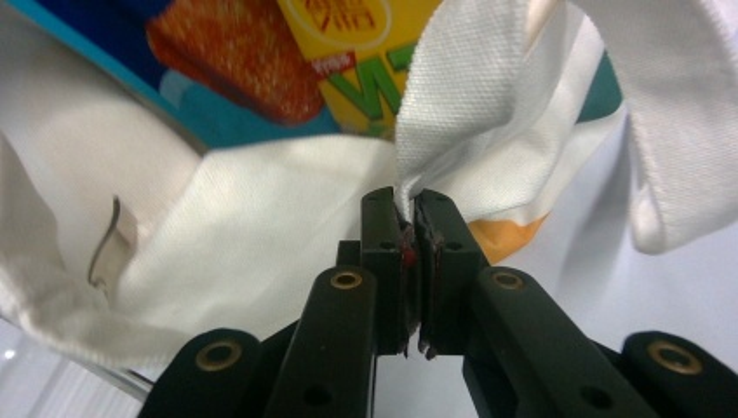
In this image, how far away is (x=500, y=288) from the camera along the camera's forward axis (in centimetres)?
7.1

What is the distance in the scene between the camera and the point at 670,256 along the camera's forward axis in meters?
0.16

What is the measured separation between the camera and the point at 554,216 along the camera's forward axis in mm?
171

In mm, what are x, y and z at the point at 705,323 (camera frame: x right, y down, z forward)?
(133, 45, 146)

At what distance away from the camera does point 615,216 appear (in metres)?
0.17

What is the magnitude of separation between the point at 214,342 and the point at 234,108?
129mm

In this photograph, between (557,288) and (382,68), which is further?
(557,288)

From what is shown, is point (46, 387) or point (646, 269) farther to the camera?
point (46, 387)

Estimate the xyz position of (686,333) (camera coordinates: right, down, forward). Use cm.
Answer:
(12.5, 4.9, 14.6)

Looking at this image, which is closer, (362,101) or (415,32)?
(415,32)

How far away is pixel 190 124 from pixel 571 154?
165 mm

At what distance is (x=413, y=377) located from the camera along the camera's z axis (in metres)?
0.16

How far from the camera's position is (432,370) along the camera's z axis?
161 millimetres

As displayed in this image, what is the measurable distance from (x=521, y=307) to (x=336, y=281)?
3.5cm

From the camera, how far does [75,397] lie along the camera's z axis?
19.0 cm

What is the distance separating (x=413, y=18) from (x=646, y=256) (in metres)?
0.14

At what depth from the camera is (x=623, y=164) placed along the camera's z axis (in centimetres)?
17.4

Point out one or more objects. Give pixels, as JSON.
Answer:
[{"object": "white cloth", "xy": [453, 122]}]
